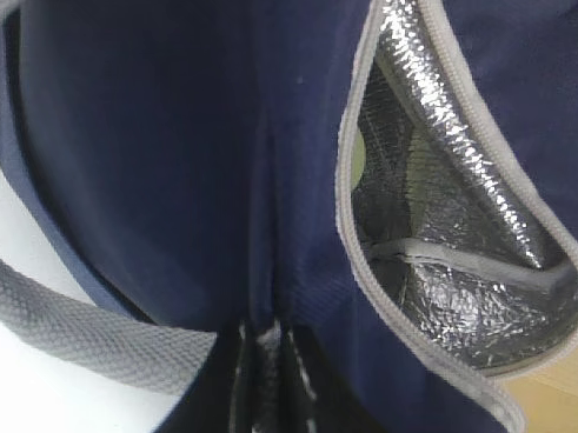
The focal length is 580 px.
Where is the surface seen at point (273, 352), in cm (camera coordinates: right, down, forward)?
(-0.3, 2.6, 11.0)

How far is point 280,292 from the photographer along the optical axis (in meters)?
0.107

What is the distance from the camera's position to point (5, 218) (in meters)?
0.271

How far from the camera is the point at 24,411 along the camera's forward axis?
0.909ft

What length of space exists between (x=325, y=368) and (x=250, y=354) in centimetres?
1.4

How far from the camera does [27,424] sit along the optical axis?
0.912 ft

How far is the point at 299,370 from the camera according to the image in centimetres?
9.6

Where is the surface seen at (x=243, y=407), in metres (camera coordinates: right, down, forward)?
(-0.007, 0.029, 0.088)

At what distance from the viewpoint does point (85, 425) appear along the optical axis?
0.291 m

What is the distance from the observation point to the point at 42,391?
0.921 feet

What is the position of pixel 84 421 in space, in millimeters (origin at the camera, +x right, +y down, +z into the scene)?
(-104, 104, 290)

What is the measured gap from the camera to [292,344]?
105 millimetres

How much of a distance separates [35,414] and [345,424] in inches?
9.75

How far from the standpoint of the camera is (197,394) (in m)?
0.088
